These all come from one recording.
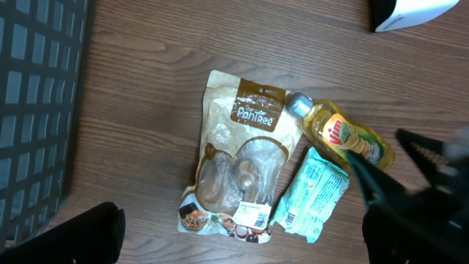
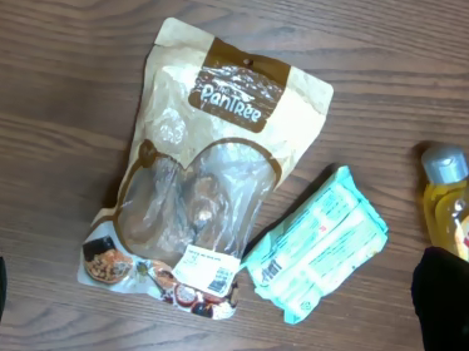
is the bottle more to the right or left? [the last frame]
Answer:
Right
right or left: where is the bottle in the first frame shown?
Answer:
Right
